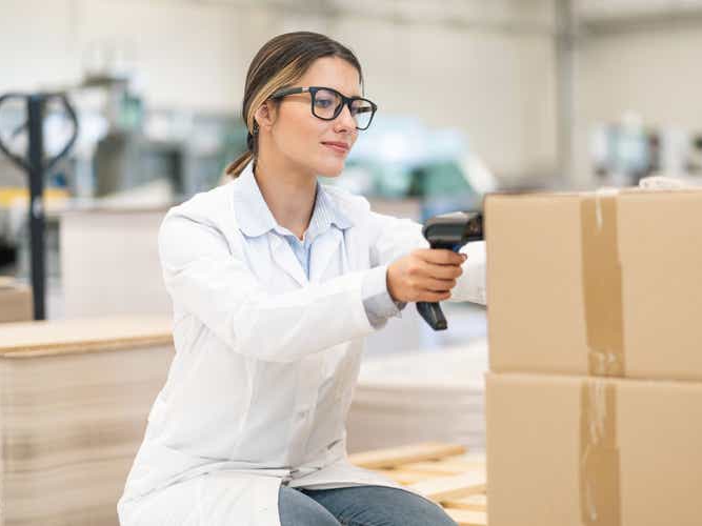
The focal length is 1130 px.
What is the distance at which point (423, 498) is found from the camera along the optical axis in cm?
196

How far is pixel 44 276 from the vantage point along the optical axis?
3592 millimetres

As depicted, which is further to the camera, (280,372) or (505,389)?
(280,372)

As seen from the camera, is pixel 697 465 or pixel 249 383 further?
pixel 249 383

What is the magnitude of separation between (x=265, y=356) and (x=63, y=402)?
88cm

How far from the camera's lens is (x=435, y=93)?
49.0 feet

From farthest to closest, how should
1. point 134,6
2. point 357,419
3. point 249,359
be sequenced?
point 134,6
point 357,419
point 249,359

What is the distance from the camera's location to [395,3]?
47.8 feet

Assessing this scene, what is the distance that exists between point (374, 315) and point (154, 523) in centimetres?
58

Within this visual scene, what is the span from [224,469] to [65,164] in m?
8.11

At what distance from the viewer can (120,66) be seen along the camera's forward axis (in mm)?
10593

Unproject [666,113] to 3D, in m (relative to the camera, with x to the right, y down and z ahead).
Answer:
(4.46, -2.12, 16.00)

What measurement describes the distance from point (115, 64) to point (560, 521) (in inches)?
392

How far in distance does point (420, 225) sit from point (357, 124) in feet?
0.98

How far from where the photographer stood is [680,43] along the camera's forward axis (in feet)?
51.8

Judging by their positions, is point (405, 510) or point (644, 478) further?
point (405, 510)

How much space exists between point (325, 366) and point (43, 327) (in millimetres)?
1141

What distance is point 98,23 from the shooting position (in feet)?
36.3

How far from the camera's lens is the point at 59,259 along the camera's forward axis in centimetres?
745

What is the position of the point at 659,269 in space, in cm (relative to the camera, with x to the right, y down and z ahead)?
(36, 1, 131)

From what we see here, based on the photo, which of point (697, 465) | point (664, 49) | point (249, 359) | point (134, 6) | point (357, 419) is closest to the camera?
point (697, 465)

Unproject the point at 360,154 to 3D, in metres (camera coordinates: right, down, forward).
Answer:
(0.11, -1.26, 13.01)

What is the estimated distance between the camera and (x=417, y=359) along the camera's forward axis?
4135 millimetres
